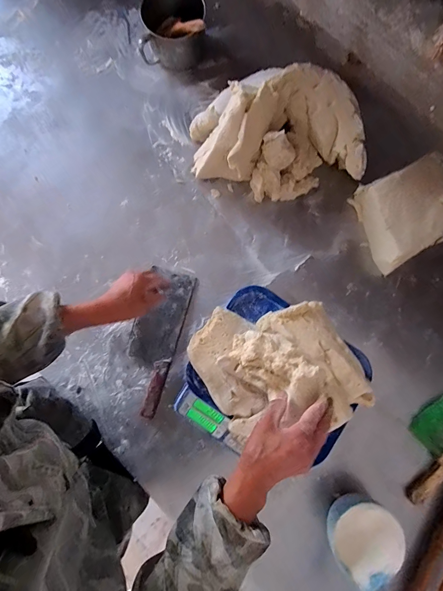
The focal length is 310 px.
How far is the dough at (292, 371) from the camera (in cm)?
50.4
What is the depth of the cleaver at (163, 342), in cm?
66.4
